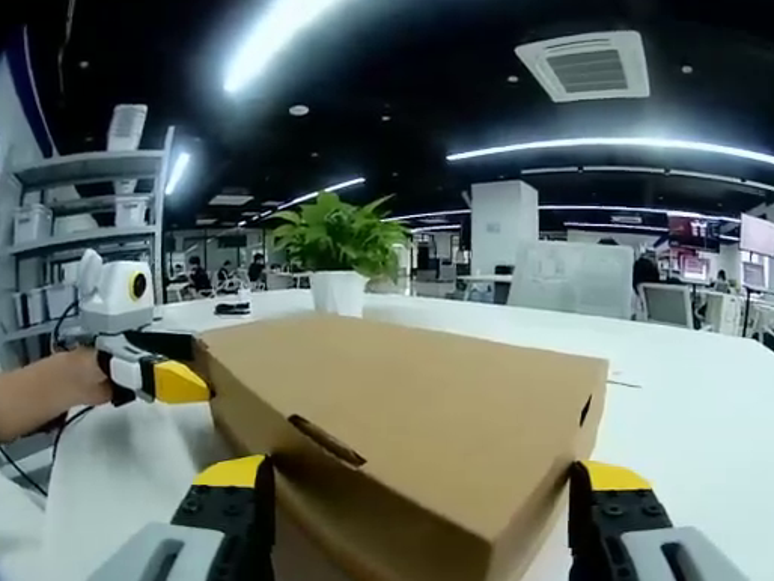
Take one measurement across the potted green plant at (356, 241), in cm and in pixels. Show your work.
True size ≈ 24.5 cm
Opposite edges: (308, 270), (391, 221)
Apparent size = √((391 - 308)² + (270 - 221)²) = 96 px
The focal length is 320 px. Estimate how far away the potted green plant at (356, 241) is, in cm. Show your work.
Distance = focal length · true size / apparent size = 320 · 24.5 / 96 = 81.7 cm
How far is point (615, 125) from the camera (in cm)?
243.8
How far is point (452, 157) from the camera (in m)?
4.018
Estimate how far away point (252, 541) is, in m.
0.060
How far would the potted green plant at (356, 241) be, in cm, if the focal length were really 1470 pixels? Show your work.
Distance = focal length · true size / apparent size = 1470 · 24.5 / 96 = 375.2 cm
